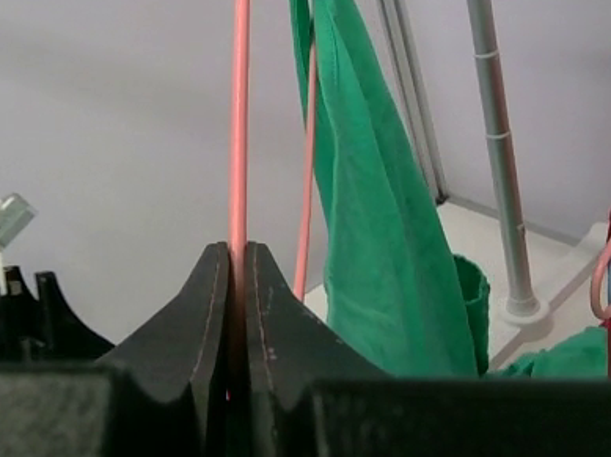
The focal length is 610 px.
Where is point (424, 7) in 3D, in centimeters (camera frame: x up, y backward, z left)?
(32.2, -89.0, -17.2)

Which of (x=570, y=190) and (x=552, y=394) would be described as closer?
(x=552, y=394)

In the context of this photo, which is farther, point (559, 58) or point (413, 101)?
point (413, 101)

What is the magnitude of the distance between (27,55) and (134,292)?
1.144 feet

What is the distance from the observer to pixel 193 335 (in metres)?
0.09

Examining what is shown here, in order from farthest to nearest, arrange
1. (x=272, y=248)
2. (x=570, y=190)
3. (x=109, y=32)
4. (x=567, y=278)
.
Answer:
(x=272, y=248)
(x=570, y=190)
(x=567, y=278)
(x=109, y=32)

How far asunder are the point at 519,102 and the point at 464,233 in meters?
0.21

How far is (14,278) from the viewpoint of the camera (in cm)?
44.0

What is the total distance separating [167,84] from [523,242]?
0.47m

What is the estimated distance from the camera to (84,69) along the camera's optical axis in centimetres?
71.9

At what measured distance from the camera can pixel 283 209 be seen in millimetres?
941

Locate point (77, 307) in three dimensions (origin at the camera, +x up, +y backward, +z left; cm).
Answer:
(-10.6, -80.8, 30.8)

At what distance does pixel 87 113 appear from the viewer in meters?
0.74

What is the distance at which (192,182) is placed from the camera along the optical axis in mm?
846

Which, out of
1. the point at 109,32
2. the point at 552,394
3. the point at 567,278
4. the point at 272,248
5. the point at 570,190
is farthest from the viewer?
the point at 272,248

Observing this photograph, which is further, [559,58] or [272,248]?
[272,248]

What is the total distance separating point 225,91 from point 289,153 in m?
0.14

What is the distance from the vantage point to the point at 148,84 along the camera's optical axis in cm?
76.9

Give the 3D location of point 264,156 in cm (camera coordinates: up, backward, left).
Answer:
(10.7, -89.7, 6.1)

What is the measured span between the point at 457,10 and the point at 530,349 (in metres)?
0.45

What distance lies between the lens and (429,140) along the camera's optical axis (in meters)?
1.03

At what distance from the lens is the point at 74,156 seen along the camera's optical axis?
74.5 cm

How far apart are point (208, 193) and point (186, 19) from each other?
242 mm
